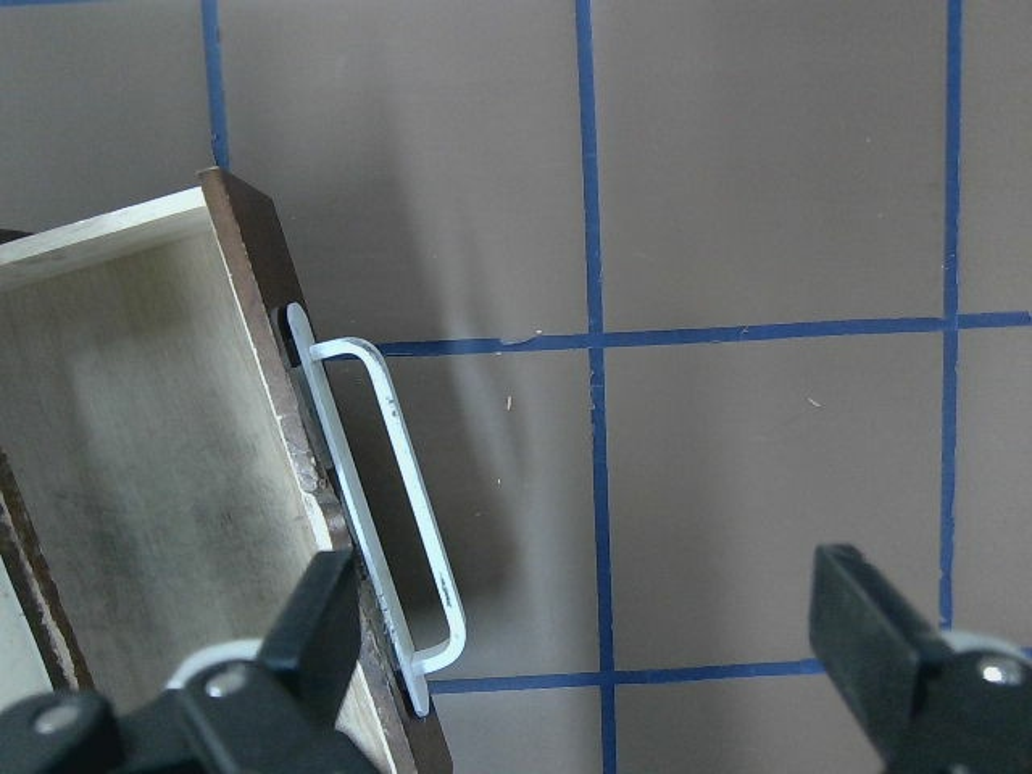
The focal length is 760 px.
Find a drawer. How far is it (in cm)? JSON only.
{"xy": [170, 500], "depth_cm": 37.8}
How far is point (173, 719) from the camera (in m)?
0.097
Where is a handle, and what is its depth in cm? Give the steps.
Location: (416, 665)
Edges: (335, 339), (439, 670)
Span in the image = sqrt((439 - 335)^2 + (670 - 339)^2) = 347 px
Real span ≈ 16.2 cm
Distance = focal length * real span / span in the image = 760 * 16.2 / 347 = 35.5 cm
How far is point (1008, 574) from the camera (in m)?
0.518
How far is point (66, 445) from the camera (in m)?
0.373
